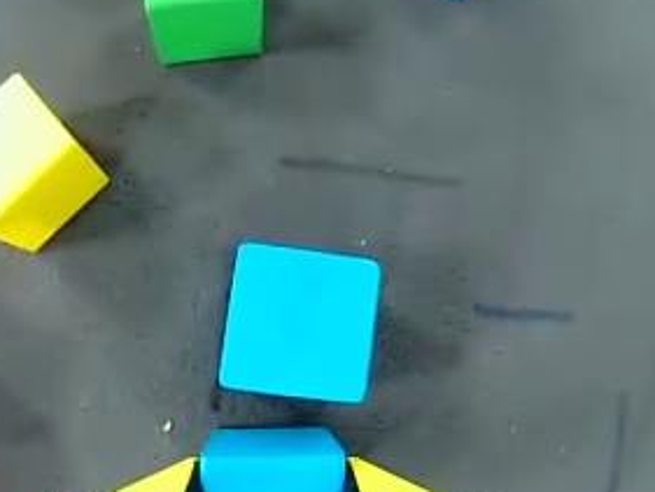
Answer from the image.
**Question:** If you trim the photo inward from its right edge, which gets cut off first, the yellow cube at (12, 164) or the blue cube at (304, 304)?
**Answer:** the blue cube

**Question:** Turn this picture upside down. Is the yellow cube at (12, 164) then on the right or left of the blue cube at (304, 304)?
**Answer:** right

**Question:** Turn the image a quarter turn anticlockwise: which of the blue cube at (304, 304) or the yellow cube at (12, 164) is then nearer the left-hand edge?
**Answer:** the yellow cube

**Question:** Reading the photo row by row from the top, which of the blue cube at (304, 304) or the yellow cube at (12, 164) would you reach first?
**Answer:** the yellow cube

